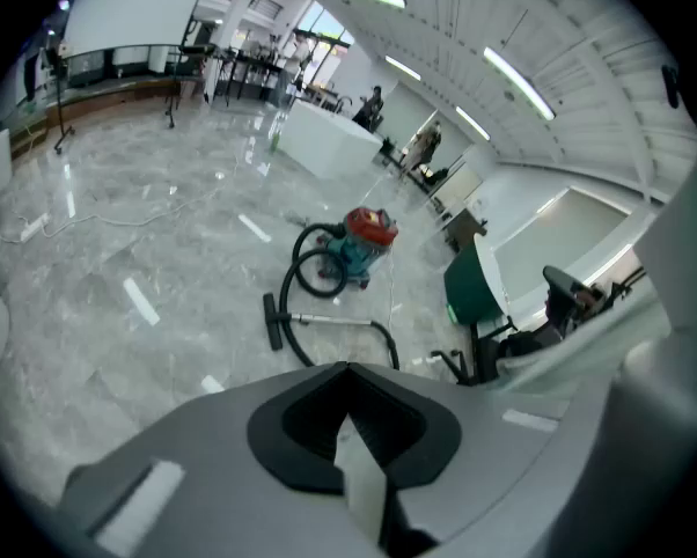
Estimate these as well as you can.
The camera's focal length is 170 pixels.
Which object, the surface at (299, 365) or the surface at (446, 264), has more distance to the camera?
the surface at (446, 264)
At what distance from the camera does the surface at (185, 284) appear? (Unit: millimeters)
~604 millimeters
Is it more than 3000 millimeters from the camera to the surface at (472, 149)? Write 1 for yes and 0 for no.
1
